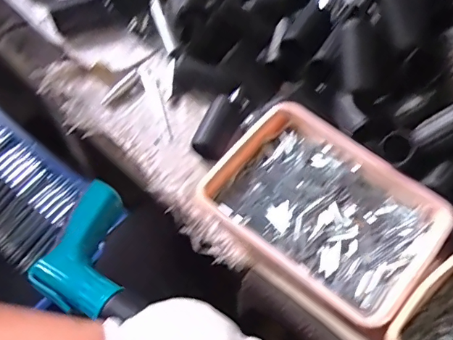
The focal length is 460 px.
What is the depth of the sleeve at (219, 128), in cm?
47.3
